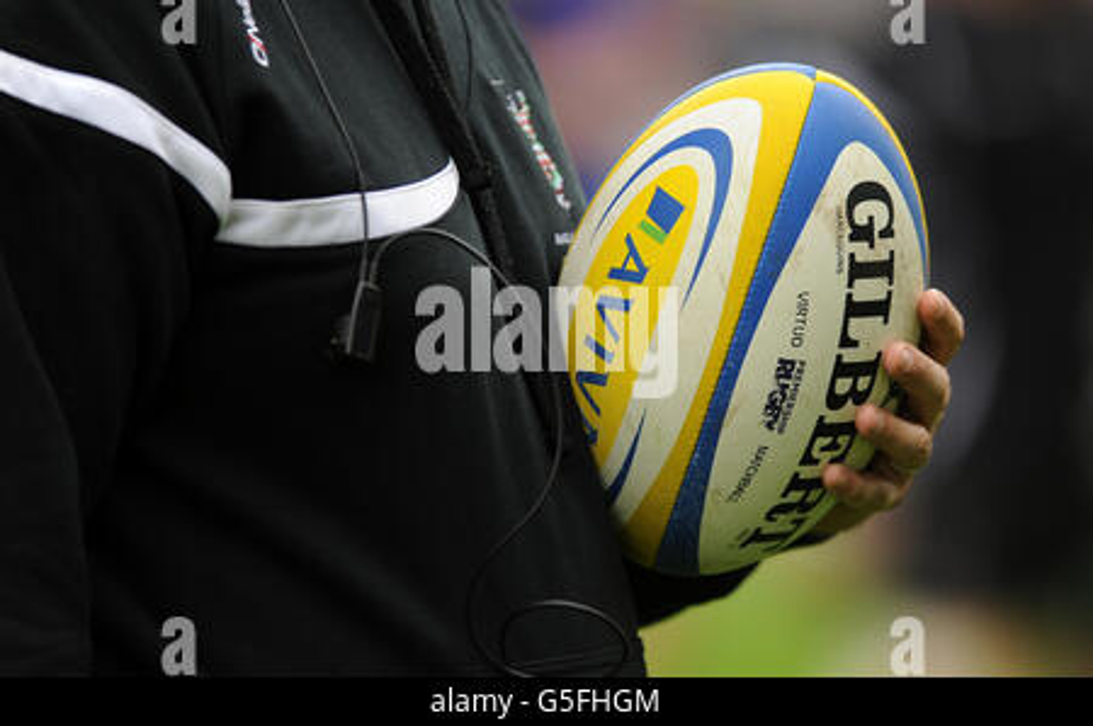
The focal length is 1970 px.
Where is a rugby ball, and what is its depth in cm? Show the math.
Location: (739, 309)
Edges: (671, 571), (802, 66)
Apparent span = sqrt((802 - 671)^2 + (571 - 66)^2) = 522 px
True span ≈ 27.5 cm
Distance from the camera = focal length * true span / apparent span = 1970 * 27.5 / 522 = 103.8 cm
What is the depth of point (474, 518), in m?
0.949
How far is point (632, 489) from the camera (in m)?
1.055
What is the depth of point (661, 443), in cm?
104.4
